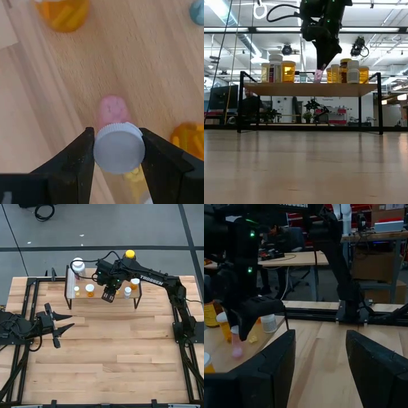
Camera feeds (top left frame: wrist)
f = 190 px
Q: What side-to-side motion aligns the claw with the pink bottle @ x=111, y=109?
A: From here, 0.1 in to the left.
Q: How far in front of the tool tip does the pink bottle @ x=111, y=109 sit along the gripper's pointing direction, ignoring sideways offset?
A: About 1.5 in, forward only.
